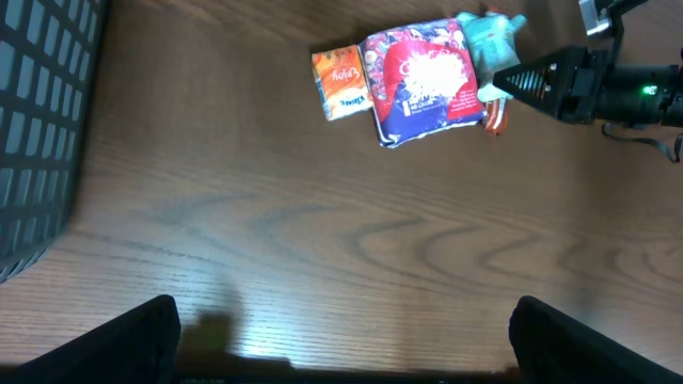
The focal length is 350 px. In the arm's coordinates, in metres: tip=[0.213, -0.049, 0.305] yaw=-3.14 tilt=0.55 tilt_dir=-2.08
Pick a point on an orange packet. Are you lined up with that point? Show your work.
Orange packet: at (337, 67)
Going straight down, the gripper lands at: (263, 224)
Offset right in the picture ≈ 0.075 m
Offset up in the picture ≈ 0.176 m
Picture right, in the arm's axes = (cos(yaw), sin(yaw)) = (cos(-3.14), sin(-3.14)) = (-1.000, -0.002)
Picture up, in the arm's axes = (-sin(yaw), cos(yaw)) = (0.002, -1.000)
Move = offset right × picture right + offset up × picture up = 0.075 × (-1.000, -0.002) + 0.176 × (0.002, -1.000) = (-0.075, -0.176) m
Goal = tip + move = (0.213, -0.049) + (-0.075, -0.176) = (0.138, -0.225) m
Distance to move = √((-0.075)² + (-0.176)²) = 0.191 m
Lined up (within 0.02 m)? 0.191 ≥ 0.02, so no
